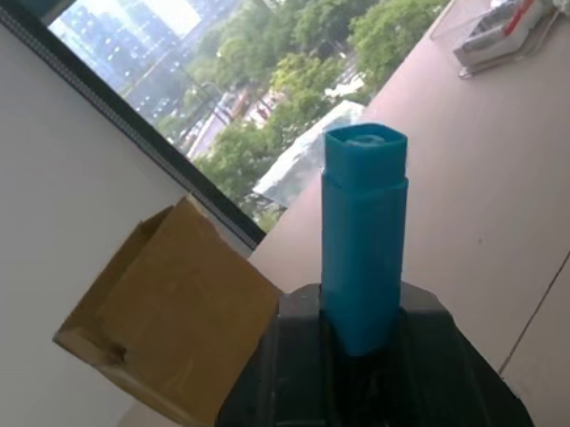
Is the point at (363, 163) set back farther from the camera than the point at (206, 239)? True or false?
false
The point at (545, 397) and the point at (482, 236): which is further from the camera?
The point at (482, 236), it's more distant.
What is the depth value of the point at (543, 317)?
It's 25.7 cm away.
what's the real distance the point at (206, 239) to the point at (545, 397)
approx 29.4 cm
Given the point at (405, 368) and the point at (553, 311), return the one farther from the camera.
The point at (553, 311), it's more distant.
